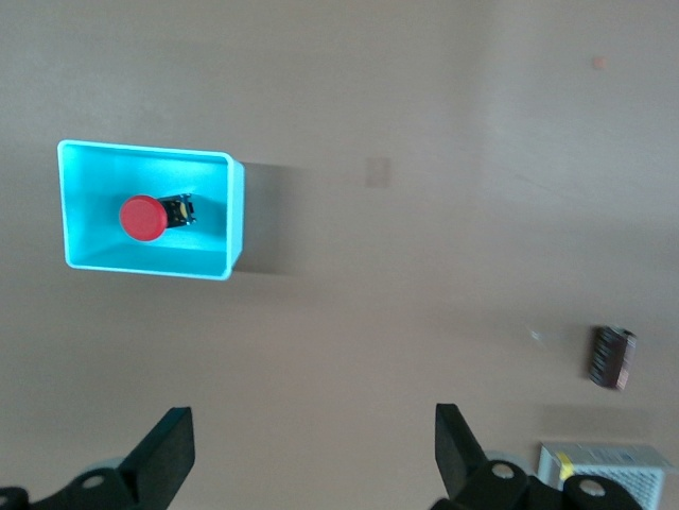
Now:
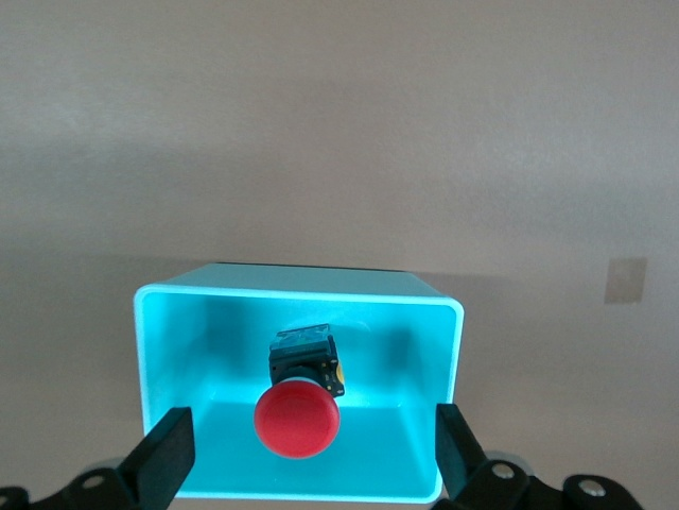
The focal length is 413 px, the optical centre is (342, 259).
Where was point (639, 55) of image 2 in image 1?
[368, 30]
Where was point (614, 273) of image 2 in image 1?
[369, 167]
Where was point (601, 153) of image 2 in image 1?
[352, 89]
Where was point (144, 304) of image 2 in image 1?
[64, 151]
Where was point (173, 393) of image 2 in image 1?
[85, 215]
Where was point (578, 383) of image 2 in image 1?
[354, 242]
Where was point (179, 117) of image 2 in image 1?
[100, 61]
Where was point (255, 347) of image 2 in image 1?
hidden
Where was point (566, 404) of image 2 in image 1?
[347, 256]
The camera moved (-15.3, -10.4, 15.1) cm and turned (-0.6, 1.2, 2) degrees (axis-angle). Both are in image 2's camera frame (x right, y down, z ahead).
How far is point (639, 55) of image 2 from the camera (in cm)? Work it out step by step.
Match in image 1: (368, 30)
Lens distortion: small
With the camera's turn undone = (368, 30) rotated by (0.6, -1.2, -2) degrees = (351, 24)
Shift in x = 351 − 639 = -288 px
Pixels from centre = 351 − 342 = 9 px
Depth = (focal length × move right − pixels from centre × move ahead) ÷ shift = (413 × (-15.3) − 9 × 15.1) ÷ (-288) = (-6318.9 − 135.9) ÷ (-288) = -6454.8 ÷ (-288) = 22.4 cm
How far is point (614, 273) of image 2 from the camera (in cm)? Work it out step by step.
Match in image 1: (369, 167)
Lens distortion: small
With the camera's turn undone = (369, 167) rotated by (0.6, -1.2, -2) degrees = (357, 162)
Shift in x = 357 − 614 = -257 px
Pixels from centre = 357 − 342 = 15 px
Depth = (focal length × move right − pixels from centre × move ahead) ÷ shift = (413 × (-15.3) − 15 × 15.1) ÷ (-257) = (-6318.9 − 226.5) ÷ (-257) = -6545.4 ÷ (-257) = 25.5 cm
